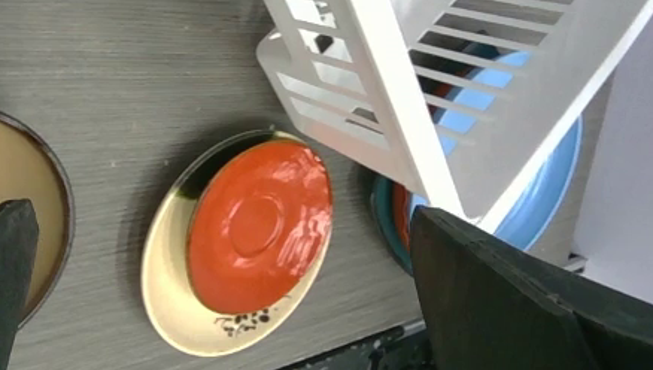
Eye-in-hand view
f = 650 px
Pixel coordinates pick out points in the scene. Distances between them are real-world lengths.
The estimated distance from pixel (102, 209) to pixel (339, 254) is 22 centimetres.
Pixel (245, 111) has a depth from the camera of 40 centimetres.
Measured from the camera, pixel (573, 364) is 9 centimetres away.
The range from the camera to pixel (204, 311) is 41 centimetres.
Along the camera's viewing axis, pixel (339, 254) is 51 centimetres out.
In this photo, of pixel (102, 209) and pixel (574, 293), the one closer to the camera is pixel (574, 293).
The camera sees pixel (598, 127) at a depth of 81 centimetres.
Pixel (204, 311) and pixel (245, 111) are 13 centimetres apart.
